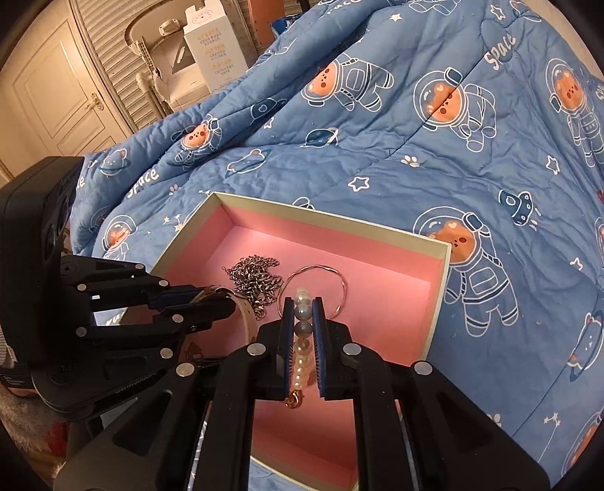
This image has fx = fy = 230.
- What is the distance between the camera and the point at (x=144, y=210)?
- 28.3 centimeters
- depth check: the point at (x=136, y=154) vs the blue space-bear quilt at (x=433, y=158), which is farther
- The point at (x=136, y=154)
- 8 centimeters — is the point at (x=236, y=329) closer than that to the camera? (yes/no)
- No
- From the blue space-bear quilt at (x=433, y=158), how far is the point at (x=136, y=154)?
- 41.8 centimeters
